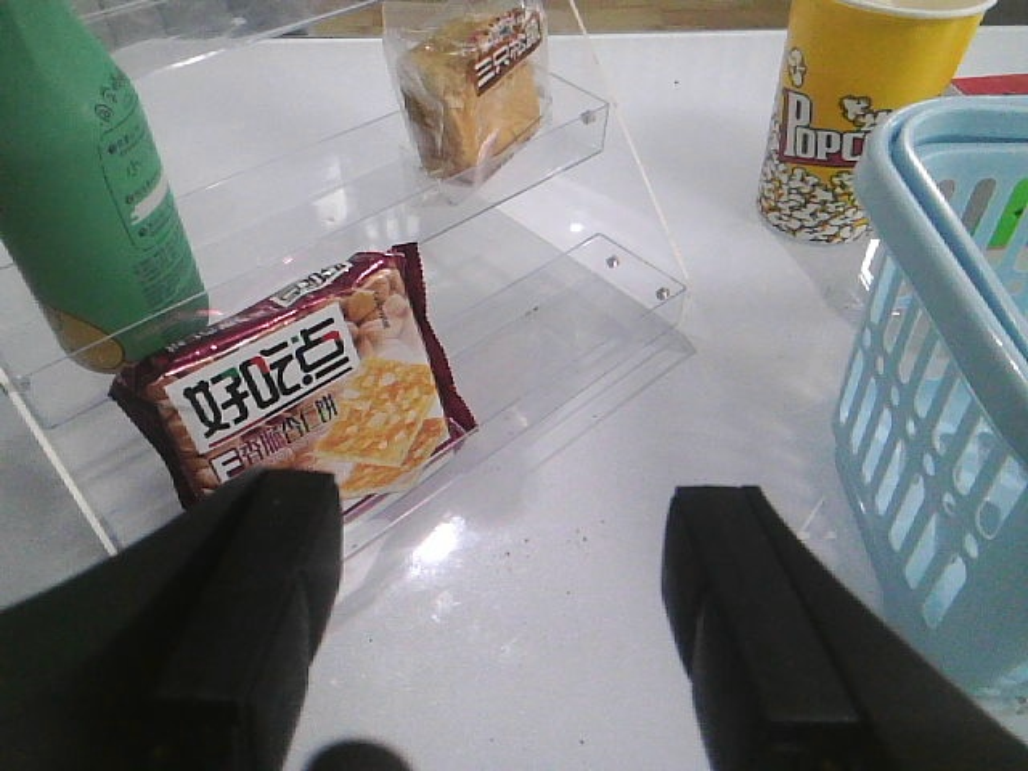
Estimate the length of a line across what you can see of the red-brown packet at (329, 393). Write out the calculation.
Actual span ~ 13.7 cm
Edges: (168, 465), (440, 345)
Span in pixels = sqrt((440 - 168)**2 + (465 - 345)**2) = 297 px
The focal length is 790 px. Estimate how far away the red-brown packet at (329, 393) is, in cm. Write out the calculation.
Distance from the camera = focal length * actual span / span in pixels = 790 * 13.7 / 297 = 36.4 cm
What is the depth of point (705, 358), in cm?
49.8
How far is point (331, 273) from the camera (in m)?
0.36
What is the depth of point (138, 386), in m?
0.31
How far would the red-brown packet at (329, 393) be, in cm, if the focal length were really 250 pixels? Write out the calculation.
Distance from the camera = focal length * actual span / span in pixels = 250 * 13.7 / 297 = 11.5 cm
